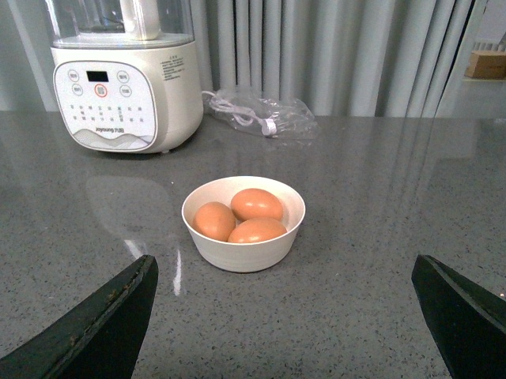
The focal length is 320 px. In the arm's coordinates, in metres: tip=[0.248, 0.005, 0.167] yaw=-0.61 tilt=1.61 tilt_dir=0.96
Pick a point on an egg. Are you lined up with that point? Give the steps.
Egg: pixel (258, 229)
Where the gripper would land, going straight down: below the picture
Gap right in the picture ≈ -0.005 m
Gap up in the picture ≈ 0.152 m
Picture right, in the arm's axes = (cos(yaw), sin(yaw)) = (cos(-0.61), sin(-0.61)) = (0.820, -0.573)
Picture up, in the arm's axes = (-sin(yaw), cos(yaw)) = (0.573, 0.820)
Move = gap right × picture right + gap up × picture up = -0.005 × (0.820, -0.573) + 0.152 × (0.573, 0.820) = (0.083, 0.128) m
Goal = tip + move = (0.248, 0.005) + (0.083, 0.128) = (0.331, 0.133) m
Distance to move = √(0.083² + 0.128²) = 0.153 m
Lined up (within 0.02 m)? 0.153 ≥ 0.02, so no
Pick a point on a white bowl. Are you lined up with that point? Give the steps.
White bowl: pixel (231, 257)
Where the gripper would land, going straight down: below the picture
Gap right in the picture ≈ -0.030 m
Gap up in the picture ≈ 0.137 m
Picture right, in the arm's axes = (cos(yaw), sin(yaw)) = (cos(-0.61), sin(-0.61)) = (0.820, -0.573)
Picture up, in the arm's axes = (-sin(yaw), cos(yaw)) = (0.573, 0.820)
Move = gap right × picture right + gap up × picture up = -0.030 × (0.820, -0.573) + 0.137 × (0.573, 0.820) = (0.054, 0.130) m
Goal = tip + move = (0.248, 0.005) + (0.054, 0.130) = (0.302, 0.135) m
Distance to move = √(0.054² + 0.130²) = 0.141 m
Lined up (within 0.02 m)? 0.141 ≥ 0.02, so no
